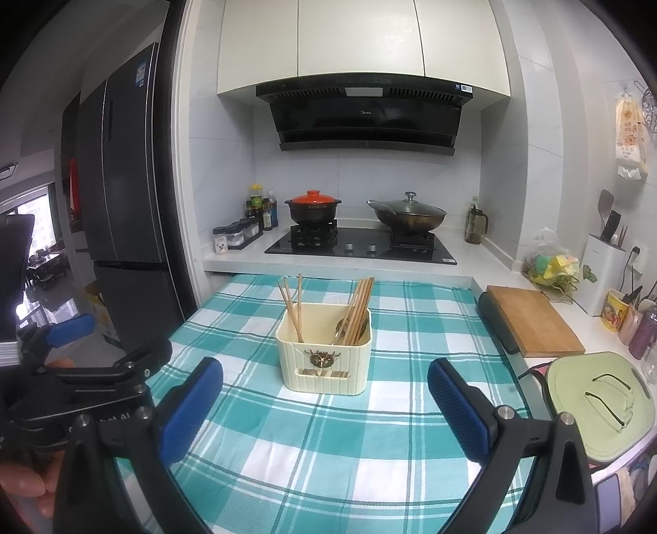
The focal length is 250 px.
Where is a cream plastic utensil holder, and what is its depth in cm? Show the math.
Location: (343, 375)
Opposite edges: (278, 345), (370, 351)
Size in the image = √((370 − 278)² + (351 − 345)²) = 92 px
True size ≈ 15.1 cm
Distance = focal length × true size / size in the image = 250 × 15.1 / 92 = 41.0 cm
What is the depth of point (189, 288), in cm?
93.9
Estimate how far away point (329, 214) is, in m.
1.063
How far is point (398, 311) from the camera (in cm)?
69.0
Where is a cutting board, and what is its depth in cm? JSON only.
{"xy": [534, 310], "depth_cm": 50.6}
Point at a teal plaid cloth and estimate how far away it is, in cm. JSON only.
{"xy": [277, 459], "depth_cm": 31.8}
